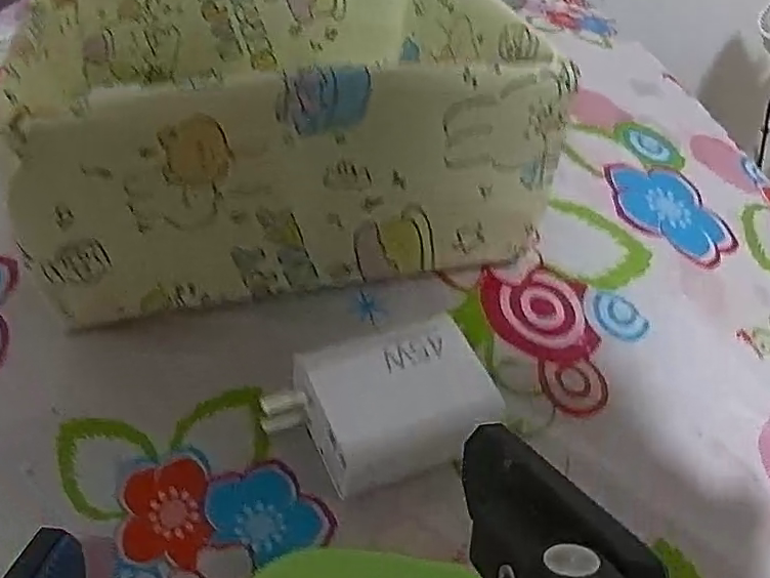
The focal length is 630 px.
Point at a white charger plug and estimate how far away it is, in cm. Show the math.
Position in the image: (391, 407)
Opposite edges: (359, 339), (404, 478)
Apparent size = √((404 − 359)² + (478 − 339)²) = 146 px
True size ≈ 4.6 cm
Depth = focal length × true size / apparent size = 630 × 4.6 / 146 = 19.8 cm
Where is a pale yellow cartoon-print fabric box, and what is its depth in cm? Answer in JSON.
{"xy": [214, 125], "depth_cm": 16.7}
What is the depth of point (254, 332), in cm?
23.7
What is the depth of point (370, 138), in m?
0.186
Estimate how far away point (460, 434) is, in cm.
19.0
